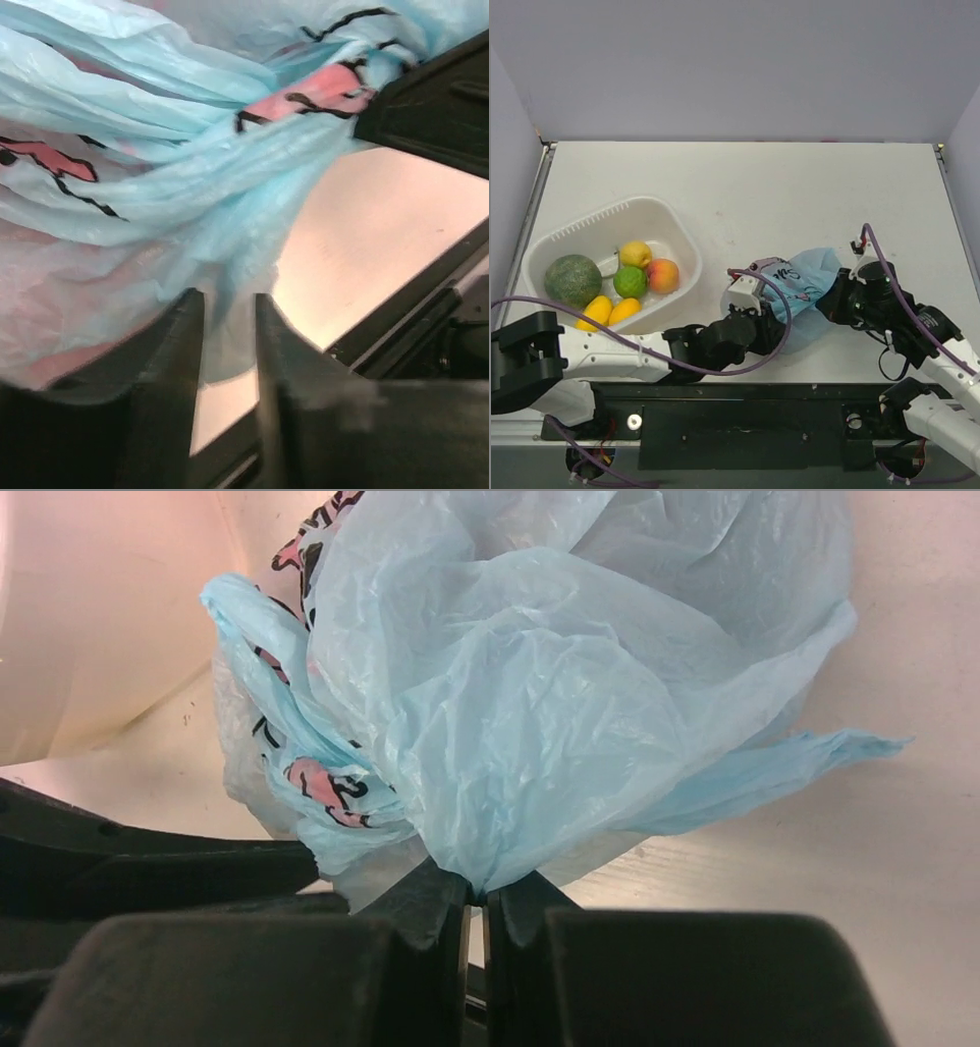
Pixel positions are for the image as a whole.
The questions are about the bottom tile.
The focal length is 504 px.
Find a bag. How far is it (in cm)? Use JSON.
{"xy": [554, 699], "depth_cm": 11.1}
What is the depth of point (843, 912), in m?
0.22
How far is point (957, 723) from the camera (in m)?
0.20
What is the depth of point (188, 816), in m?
0.41
